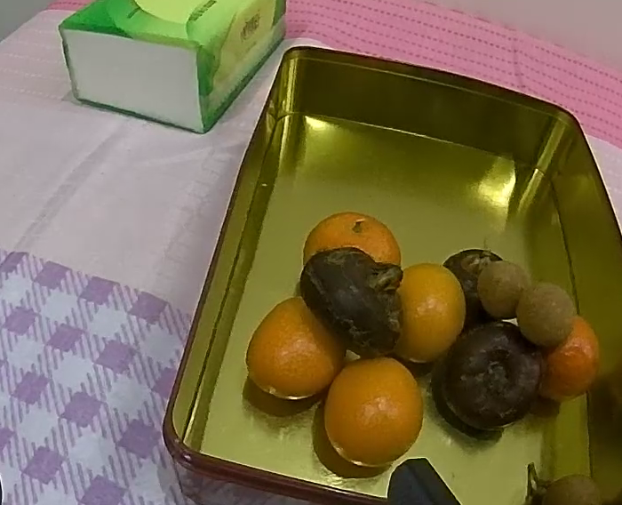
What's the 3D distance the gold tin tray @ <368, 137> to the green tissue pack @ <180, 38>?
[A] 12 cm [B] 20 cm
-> [A]
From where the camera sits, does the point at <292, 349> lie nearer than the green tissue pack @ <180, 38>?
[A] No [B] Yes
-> [B]
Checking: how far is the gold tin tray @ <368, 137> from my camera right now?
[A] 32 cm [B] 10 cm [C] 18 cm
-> [A]
